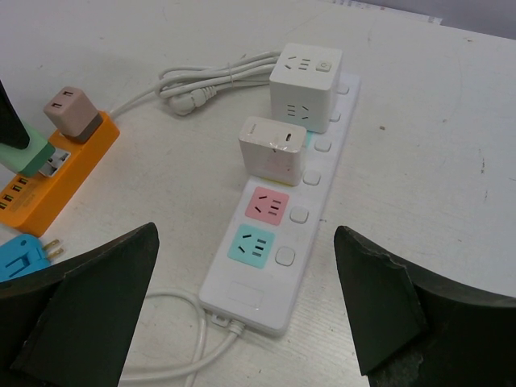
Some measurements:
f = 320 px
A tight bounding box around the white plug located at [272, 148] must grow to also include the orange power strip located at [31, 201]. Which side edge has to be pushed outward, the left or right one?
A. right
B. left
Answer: B
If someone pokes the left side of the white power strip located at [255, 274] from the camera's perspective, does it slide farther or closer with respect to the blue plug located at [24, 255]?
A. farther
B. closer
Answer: A
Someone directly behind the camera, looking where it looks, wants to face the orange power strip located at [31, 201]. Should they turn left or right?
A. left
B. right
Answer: A
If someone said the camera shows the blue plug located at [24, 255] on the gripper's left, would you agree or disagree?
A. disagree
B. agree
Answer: B
